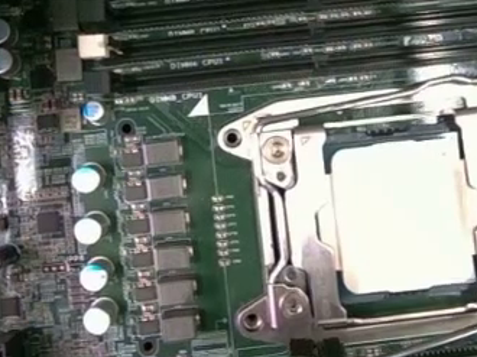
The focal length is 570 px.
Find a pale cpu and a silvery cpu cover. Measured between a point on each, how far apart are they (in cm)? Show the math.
Pale cpu: at (405, 214), depth ≈ 16.8 cm
Silvery cpu cover: at (307, 214), depth ≈ 16.9 cm
Difference in the image plane ≈ 2.9 cm
Depth difference = 16.9 - 16.8 = 0.1 cm
Distance = sqrt(difference in the image plane^2 + depth difference^2) = sqrt(2.9^2 + 0.1^2) = 2.9 cm
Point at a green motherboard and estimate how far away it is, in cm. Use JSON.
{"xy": [190, 109], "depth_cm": 17.7}
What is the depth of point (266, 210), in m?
0.17
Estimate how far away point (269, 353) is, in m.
0.17
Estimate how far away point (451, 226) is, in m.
0.17
